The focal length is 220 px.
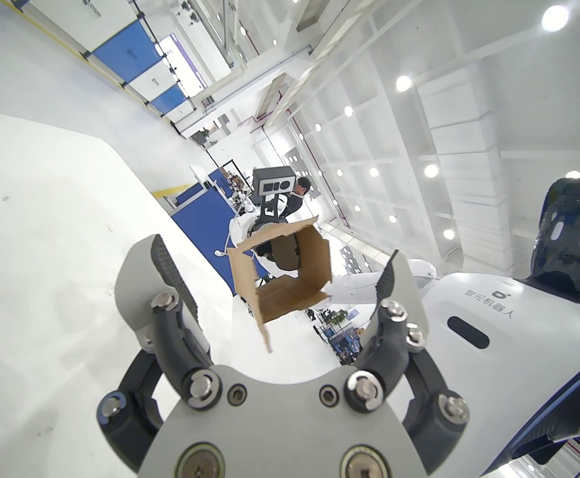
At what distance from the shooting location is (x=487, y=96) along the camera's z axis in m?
2.571

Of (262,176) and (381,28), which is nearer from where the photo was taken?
(262,176)

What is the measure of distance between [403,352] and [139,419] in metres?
0.086

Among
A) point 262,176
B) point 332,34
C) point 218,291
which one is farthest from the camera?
point 332,34

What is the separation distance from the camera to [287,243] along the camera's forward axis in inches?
10.51

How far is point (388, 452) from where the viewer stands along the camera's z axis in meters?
0.046

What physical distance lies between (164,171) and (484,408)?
400.7 cm

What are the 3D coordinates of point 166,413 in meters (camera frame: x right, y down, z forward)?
(-0.149, 0.215, 0.263)

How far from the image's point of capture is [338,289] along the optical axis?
59.3 cm

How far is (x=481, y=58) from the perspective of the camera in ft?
7.562

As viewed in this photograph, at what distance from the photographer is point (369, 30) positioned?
3255mm

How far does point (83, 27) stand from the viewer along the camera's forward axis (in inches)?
97.55

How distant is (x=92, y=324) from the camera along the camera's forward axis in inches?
9.83

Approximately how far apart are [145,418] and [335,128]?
6349 millimetres

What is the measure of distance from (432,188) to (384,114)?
5.543 feet

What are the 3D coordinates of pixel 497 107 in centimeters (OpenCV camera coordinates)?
(279.6, -178.9, 255.1)

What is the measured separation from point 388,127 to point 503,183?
6.938 feet

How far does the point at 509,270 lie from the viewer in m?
3.697

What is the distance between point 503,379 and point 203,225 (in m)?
1.231

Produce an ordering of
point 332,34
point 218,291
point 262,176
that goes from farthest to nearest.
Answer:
1. point 332,34
2. point 218,291
3. point 262,176

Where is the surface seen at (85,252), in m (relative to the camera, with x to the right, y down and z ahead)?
(-0.289, 0.011, 0.305)

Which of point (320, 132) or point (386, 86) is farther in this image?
point (320, 132)
